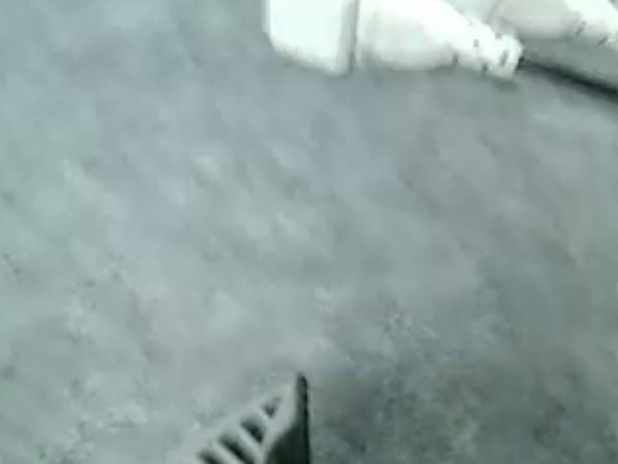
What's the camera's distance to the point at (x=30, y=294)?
14.9 cm.
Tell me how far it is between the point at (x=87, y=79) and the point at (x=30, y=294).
3.9 cm.
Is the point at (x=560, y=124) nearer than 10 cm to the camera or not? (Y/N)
N.
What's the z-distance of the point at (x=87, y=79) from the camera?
16.0 cm.
